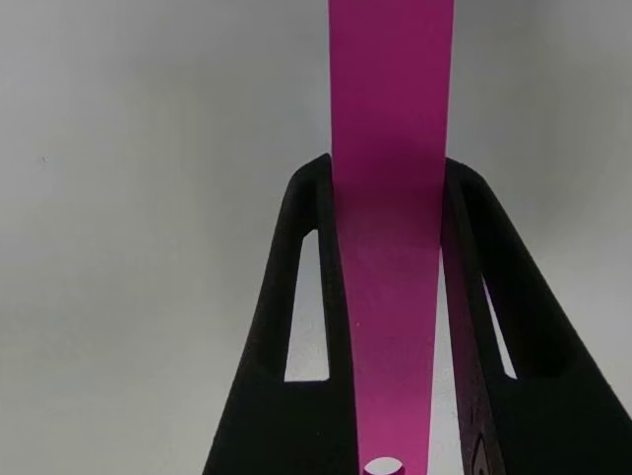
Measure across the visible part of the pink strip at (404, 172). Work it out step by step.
Actual span ~ 2.0 cm
Endpoints: (332, 172), (445, 172)
Apparent span = 445 - 332 = 113 px
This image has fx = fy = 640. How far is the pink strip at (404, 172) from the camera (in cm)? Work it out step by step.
Depth = focal length * actual span / apparent span = 640 * 2.0 / 113 = 11.3 cm
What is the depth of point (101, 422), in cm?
16.5
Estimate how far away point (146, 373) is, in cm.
16.2
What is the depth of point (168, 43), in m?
0.138
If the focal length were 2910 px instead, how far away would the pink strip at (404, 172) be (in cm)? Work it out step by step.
Depth = focal length * actual span / apparent span = 2910 * 2.0 / 113 = 51.5 cm
